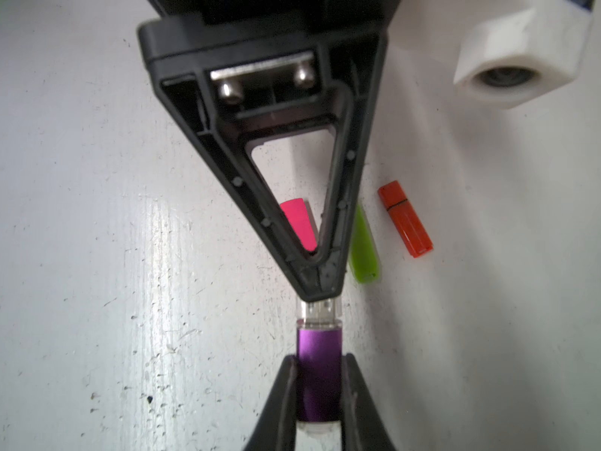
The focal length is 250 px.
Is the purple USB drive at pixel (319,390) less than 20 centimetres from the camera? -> yes
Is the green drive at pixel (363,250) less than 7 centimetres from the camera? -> no
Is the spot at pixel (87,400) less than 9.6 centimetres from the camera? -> no
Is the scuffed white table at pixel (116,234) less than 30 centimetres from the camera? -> yes
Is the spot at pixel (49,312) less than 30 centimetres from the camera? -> yes
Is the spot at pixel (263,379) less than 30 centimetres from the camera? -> yes
